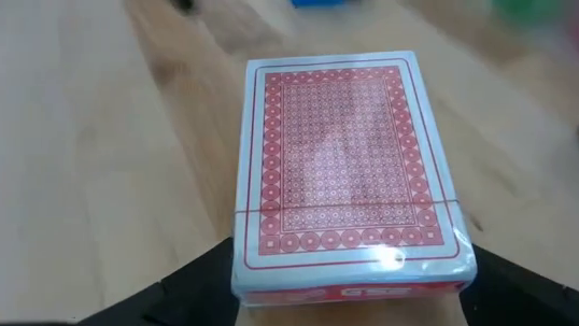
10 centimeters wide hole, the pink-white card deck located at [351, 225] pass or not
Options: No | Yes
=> Yes
